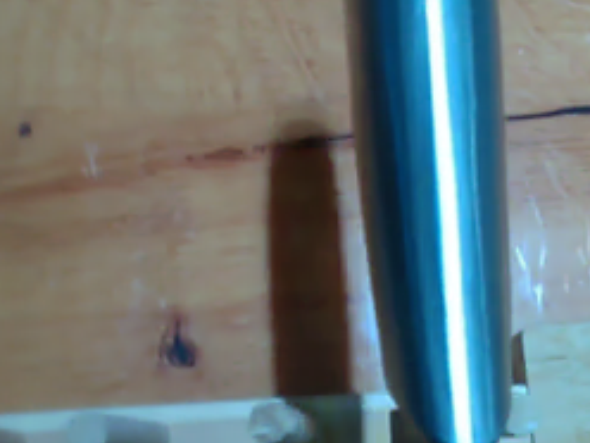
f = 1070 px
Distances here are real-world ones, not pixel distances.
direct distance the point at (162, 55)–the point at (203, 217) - 5.5 cm.
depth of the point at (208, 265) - 33.2 cm.
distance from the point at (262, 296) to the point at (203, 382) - 3.2 cm.
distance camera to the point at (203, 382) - 32.4 cm.
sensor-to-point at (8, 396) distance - 32.4 cm.
